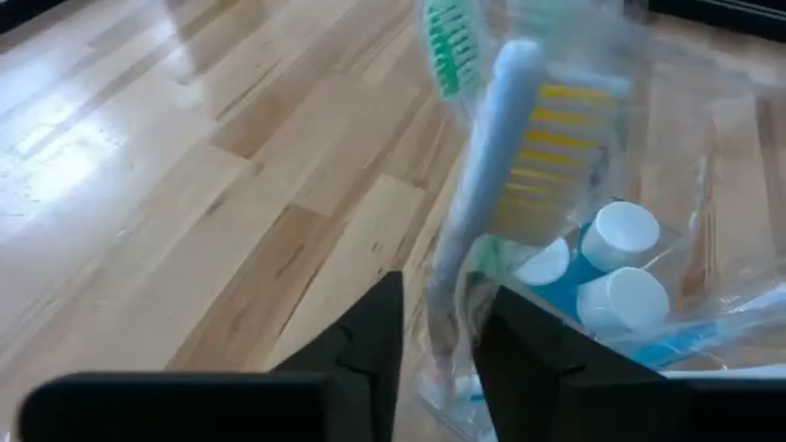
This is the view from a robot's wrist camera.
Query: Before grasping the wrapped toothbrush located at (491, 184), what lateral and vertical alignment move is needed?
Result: In the wrist camera view, aligning the jaws with the wrapped toothbrush located at (491, 184) takes a move of 0.7 cm to the right and 3.7 cm up.
